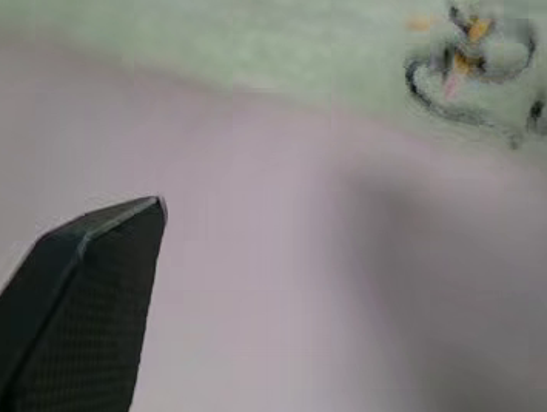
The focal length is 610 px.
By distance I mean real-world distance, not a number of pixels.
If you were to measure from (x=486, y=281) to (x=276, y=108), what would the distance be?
0.081m

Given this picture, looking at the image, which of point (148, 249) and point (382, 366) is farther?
point (382, 366)

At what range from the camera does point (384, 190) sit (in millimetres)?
146

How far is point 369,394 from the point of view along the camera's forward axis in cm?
12.9

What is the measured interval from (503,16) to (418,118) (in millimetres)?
34

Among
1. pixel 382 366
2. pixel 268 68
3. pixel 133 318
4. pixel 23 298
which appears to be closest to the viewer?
pixel 23 298

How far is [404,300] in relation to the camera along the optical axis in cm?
13.2

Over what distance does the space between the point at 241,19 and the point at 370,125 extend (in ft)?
0.232

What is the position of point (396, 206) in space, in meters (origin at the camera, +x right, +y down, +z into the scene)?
(0.029, 0.000, 0.143)

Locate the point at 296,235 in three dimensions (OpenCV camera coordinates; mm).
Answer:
(6, 7, 153)

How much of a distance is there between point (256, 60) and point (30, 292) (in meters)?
0.135

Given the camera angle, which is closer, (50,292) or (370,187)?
(50,292)

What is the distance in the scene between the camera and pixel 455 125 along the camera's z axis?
5.60 inches

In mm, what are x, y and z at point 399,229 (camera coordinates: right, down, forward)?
(29, 5, 140)

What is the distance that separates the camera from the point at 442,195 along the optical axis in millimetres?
137

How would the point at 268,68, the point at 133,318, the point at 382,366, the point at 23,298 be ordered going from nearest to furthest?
the point at 23,298, the point at 133,318, the point at 382,366, the point at 268,68

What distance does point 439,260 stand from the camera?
5.16 inches

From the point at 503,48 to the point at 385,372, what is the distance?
8.1 cm

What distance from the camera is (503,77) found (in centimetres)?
14.0

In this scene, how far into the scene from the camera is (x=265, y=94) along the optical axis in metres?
0.181

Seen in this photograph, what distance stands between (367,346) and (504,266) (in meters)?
0.034

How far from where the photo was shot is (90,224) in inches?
3.17
